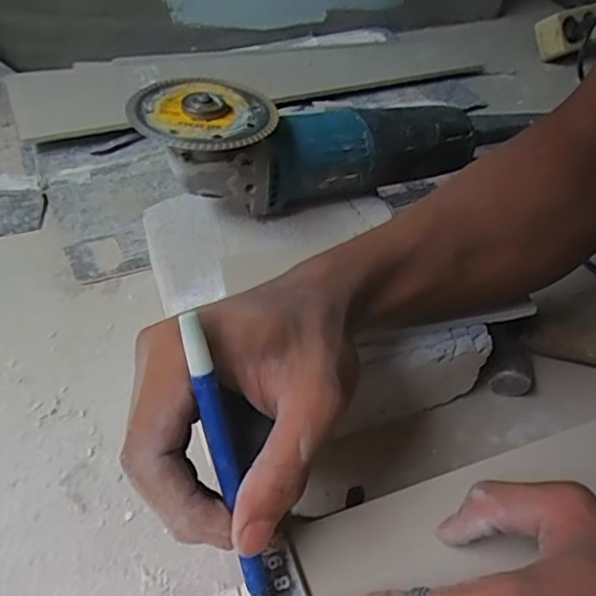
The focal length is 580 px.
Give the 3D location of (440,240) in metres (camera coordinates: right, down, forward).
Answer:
(0.080, -0.032, 0.324)

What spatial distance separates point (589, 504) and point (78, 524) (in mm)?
284

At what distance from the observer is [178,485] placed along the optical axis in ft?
0.72

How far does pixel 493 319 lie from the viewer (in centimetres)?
38.6

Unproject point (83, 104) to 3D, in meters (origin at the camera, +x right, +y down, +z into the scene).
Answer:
(-0.251, -0.226, 0.675)

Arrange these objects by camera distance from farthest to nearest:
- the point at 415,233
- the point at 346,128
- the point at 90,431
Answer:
1. the point at 346,128
2. the point at 90,431
3. the point at 415,233

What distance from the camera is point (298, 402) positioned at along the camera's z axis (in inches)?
9.23

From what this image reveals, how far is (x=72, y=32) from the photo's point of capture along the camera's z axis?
687 millimetres

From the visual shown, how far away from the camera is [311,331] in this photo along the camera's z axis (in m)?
0.25

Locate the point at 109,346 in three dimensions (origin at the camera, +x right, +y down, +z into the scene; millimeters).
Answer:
(-146, 38, 447)

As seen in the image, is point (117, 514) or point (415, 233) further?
point (117, 514)

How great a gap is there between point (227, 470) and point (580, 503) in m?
0.15

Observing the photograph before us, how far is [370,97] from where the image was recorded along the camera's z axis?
0.74 meters

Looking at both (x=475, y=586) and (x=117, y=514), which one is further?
(x=117, y=514)

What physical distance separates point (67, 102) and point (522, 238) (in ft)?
1.80

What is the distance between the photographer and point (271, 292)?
26.7 cm

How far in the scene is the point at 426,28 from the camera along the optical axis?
0.90m

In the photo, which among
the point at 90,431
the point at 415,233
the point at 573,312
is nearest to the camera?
the point at 415,233

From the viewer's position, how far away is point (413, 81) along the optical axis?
757 millimetres

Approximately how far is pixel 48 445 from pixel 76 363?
0.223 ft

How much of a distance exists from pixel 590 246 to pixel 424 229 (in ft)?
0.45

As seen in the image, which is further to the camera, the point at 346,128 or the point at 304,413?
the point at 346,128

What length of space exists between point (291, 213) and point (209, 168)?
86 millimetres
